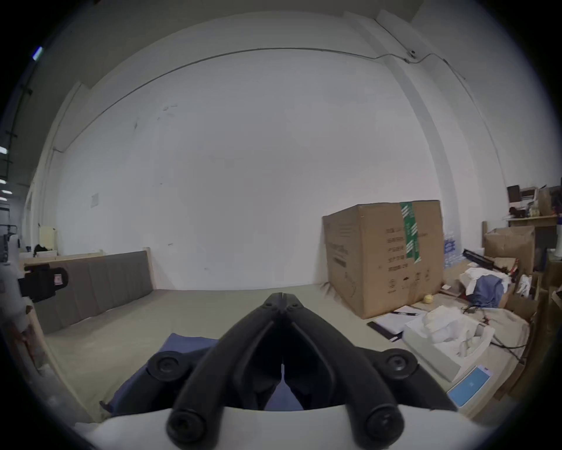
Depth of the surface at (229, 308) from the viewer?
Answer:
850 millimeters
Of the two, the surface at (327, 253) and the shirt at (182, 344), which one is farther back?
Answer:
the surface at (327, 253)
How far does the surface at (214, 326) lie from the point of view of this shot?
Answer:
635 millimeters
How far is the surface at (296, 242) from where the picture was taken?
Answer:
1212 millimeters
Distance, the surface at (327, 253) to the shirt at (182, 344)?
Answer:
1063 millimeters
